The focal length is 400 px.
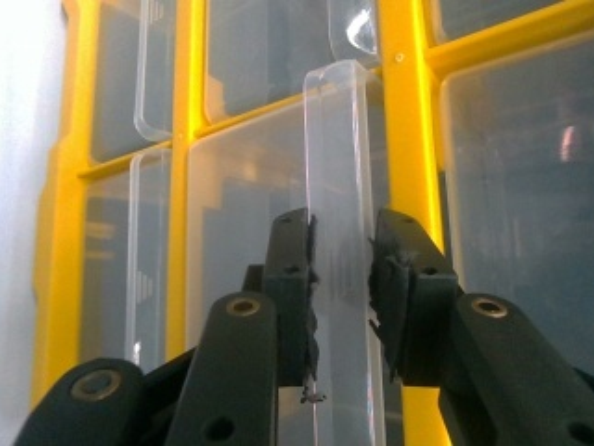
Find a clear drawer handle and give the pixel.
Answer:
[336,186]

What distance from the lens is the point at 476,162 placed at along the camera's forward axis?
0.361 feet

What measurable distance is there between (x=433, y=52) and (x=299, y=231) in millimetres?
63

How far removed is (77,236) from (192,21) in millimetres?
125

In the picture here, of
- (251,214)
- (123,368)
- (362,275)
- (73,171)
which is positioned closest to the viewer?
(123,368)

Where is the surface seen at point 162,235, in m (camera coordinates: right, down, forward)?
(-0.054, 0.005, 0.164)

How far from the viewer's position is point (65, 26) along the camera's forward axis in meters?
0.245

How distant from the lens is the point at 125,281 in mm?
190

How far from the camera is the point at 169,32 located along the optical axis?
17.8 centimetres

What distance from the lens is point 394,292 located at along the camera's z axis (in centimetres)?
8.1

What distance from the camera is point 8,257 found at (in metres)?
0.210

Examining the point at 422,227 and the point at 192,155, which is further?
the point at 192,155

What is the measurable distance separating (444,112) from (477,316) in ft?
0.205

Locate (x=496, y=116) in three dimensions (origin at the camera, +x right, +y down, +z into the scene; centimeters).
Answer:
(5.3, -2.8, 10.6)

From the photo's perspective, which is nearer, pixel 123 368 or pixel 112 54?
pixel 123 368

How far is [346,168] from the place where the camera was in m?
0.096

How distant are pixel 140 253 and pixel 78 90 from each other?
12.0 centimetres

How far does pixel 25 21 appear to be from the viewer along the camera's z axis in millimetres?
228
